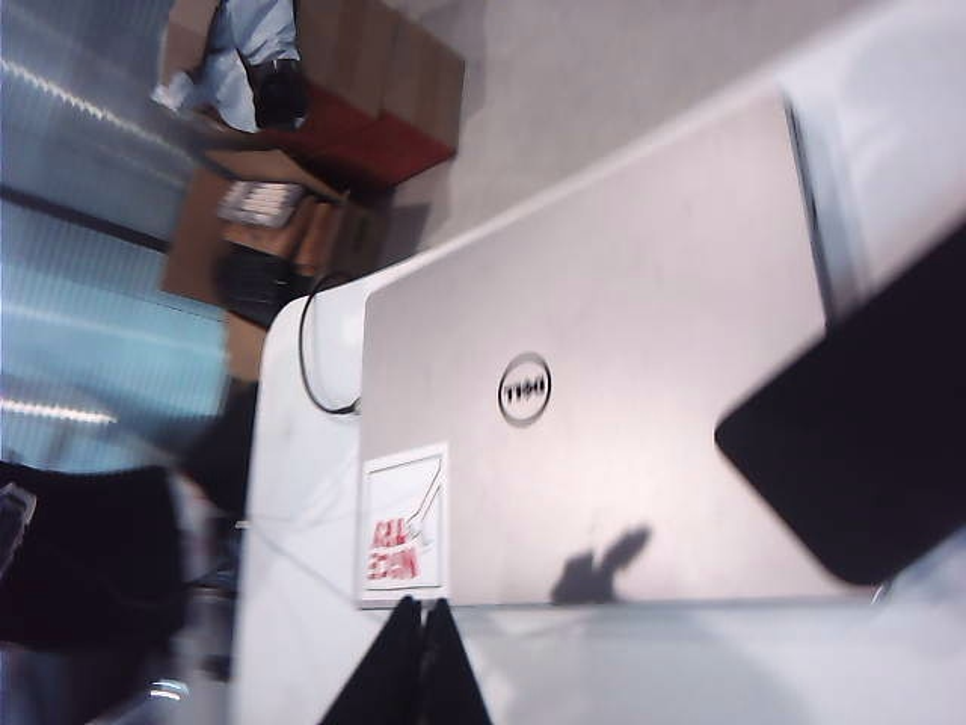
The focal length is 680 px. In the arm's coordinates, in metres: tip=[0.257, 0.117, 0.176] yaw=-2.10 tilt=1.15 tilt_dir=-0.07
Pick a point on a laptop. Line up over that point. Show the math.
Laptop: at (554, 369)
Where the gripper would land: (917, 656)
Gap right in the picture ≈ -0.140 m
Gap up in the picture ≈ 0.139 m
Picture right, in the arm's axes = (cos(yaw), sin(yaw)) = (cos(-2.10), sin(-2.10)) = (-0.505, -0.863)
Picture up, in the arm's axes = (-sin(yaw), cos(yaw)) = (0.863, -0.505)
Move = gap right * picture right + gap up * picture up = -0.140 * (-0.505, -0.863) + 0.139 * (0.863, -0.505) = (0.191, 0.051) m
Goal = tip + move = (0.257, 0.117) + (0.191, 0.051) = (0.448, 0.168) m
Length of the move = sqrt(0.191^2 + 0.051^2) = 0.198 m
Lined up before moving (within 0.02 m)? 0.198 >= 0.02, so no
